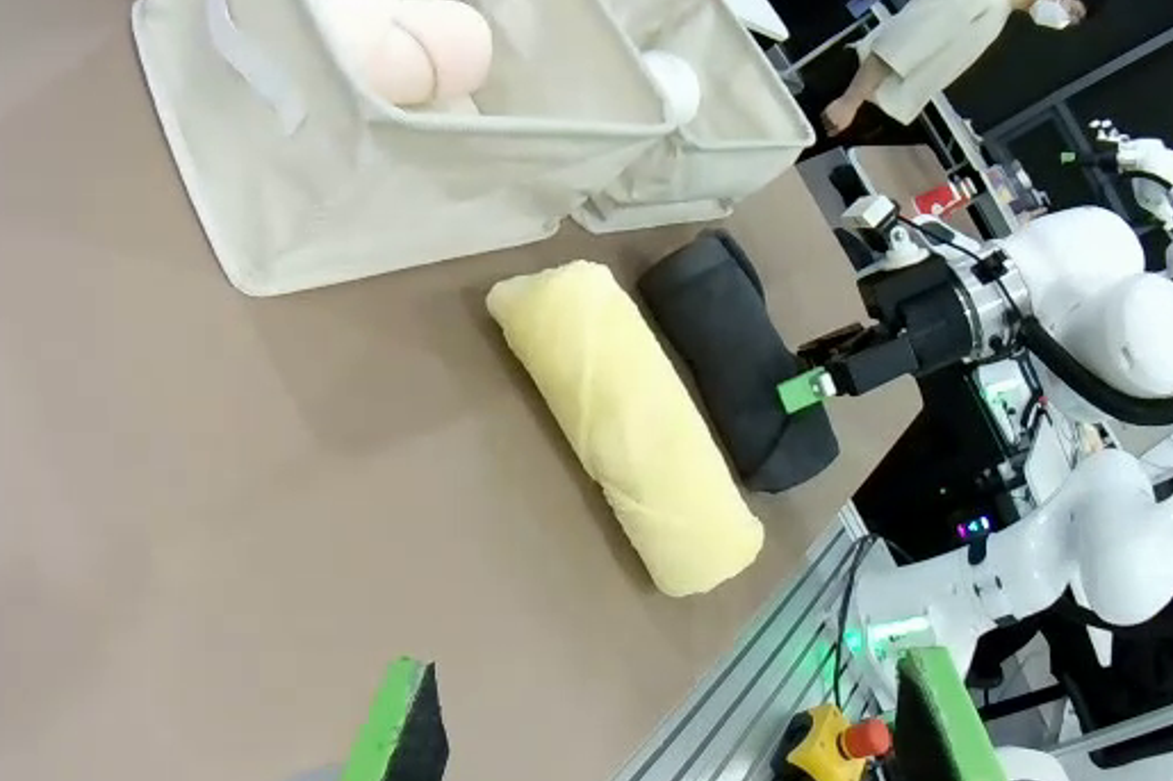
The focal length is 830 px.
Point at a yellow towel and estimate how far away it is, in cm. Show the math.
Position in the image: (606, 381)
Edges: (540, 273), (726, 576)
Apparent size = √((726 − 540)² + (576 − 273)²) = 356 px
Physical size ≈ 21.1 cm
Depth = focal length × physical size / apparent size = 830 × 21.1 / 356 = 49.2 cm
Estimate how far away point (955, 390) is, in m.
1.898
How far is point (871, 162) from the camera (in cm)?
193.2
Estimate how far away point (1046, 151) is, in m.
3.692
